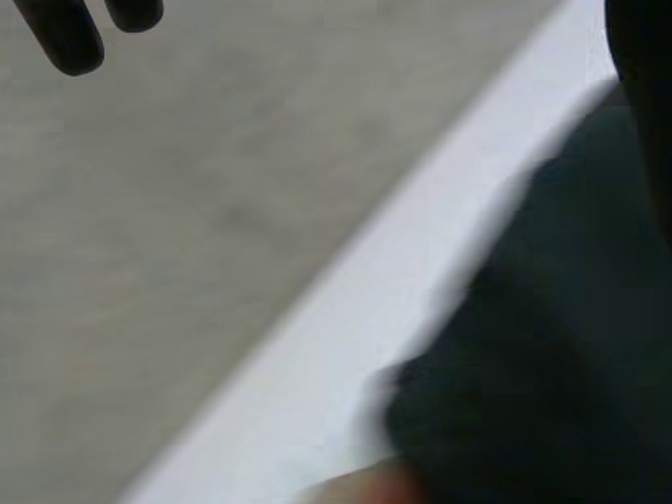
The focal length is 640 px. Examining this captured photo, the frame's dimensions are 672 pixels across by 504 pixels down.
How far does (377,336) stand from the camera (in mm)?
503

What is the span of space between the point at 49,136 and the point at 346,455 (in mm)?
367

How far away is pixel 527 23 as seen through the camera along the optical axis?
2.718ft

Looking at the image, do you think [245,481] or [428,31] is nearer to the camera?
[245,481]

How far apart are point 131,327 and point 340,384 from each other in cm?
21.1

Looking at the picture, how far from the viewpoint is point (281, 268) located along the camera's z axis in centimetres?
65.2

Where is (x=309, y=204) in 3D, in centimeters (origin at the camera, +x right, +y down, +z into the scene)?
(-2.8, -5.0, 66.8)

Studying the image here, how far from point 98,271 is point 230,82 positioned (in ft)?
0.730

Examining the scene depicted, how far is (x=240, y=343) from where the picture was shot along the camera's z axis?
2.063 ft

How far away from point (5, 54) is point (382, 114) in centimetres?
38.2

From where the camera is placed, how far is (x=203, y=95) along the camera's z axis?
2.010 ft

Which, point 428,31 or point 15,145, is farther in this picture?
point 428,31

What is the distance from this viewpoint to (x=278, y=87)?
65.2 cm

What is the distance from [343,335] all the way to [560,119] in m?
0.287

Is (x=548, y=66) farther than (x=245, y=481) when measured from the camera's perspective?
Yes

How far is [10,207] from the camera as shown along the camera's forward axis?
0.531 metres

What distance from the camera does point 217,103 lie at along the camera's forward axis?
620 mm

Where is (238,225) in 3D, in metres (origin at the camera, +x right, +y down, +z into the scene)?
(-0.096, -0.026, 0.630)

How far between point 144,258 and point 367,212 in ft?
0.806

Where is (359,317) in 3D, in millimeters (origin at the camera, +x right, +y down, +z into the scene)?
(20, 54, 546)

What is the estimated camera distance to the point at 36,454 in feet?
1.774
